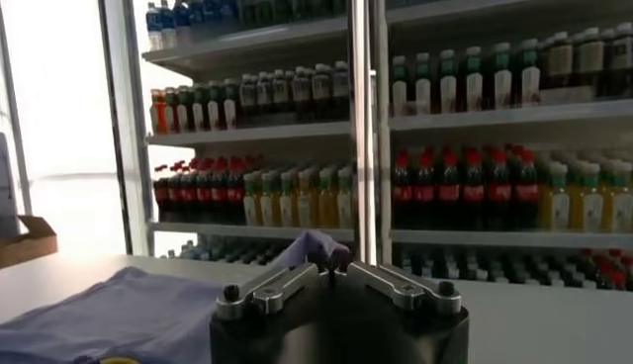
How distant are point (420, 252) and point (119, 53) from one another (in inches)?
87.52

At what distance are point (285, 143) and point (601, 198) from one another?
3.709 ft

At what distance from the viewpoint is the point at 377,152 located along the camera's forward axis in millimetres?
971

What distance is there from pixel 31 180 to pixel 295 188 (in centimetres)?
252.8

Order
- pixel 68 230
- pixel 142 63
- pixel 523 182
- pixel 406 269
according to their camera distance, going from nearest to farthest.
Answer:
pixel 523 182 < pixel 406 269 < pixel 142 63 < pixel 68 230

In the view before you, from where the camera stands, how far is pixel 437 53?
1257 mm

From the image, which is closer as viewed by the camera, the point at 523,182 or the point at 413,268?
the point at 523,182

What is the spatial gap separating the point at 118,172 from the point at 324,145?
843 mm

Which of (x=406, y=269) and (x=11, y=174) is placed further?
(x=11, y=174)

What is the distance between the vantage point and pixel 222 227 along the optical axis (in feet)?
4.09

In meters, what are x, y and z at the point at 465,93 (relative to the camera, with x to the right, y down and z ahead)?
(0.447, -0.284, 1.004)

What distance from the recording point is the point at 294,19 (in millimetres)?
1178

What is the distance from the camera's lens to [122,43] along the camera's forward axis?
2.11 m

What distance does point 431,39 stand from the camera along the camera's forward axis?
1.22 metres

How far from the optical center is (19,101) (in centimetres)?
243.5

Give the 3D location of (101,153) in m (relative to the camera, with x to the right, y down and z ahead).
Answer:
(-1.535, -0.225, 2.284)

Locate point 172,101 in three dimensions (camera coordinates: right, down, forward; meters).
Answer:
(-0.601, -0.344, 1.330)

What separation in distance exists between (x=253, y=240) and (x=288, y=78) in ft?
2.40

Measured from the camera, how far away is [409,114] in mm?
1064

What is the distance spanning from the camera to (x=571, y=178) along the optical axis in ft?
3.03

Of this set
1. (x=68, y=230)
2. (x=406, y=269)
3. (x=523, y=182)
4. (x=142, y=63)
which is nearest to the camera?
(x=523, y=182)

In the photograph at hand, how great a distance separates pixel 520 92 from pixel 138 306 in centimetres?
108.1

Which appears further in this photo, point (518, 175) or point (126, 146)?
point (126, 146)
